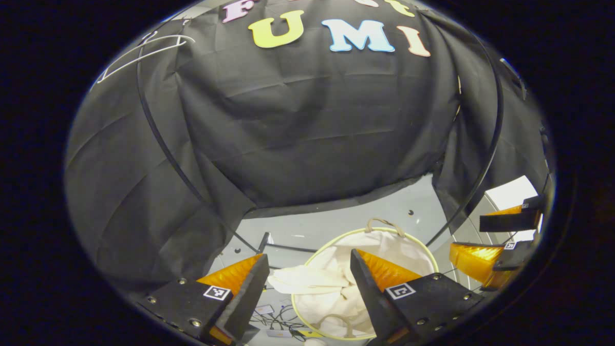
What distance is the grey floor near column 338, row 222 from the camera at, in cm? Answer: It's 97.8cm away.
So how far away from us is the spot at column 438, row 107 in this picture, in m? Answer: Looks like 0.650m.
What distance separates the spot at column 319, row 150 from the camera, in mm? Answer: About 866mm.
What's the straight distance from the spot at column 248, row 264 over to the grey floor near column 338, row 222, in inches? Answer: Just about 36.1in.
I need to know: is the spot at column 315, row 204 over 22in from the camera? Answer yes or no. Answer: Yes.
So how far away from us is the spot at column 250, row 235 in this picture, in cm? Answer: 100.7cm, roughly.
